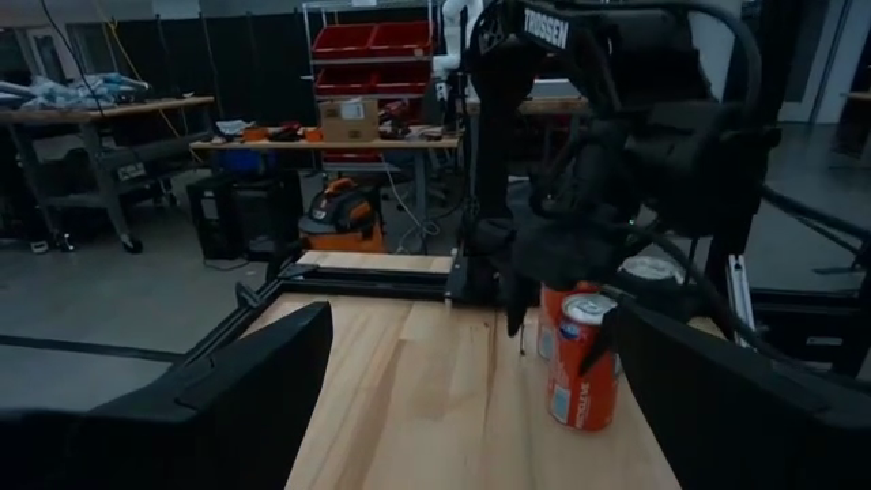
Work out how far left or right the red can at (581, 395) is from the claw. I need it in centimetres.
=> 12.7 cm right.
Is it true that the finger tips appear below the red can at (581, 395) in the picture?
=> No.
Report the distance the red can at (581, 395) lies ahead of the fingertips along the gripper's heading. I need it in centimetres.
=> Approximately 25.3 cm.
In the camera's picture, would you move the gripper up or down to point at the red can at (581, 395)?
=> Down.
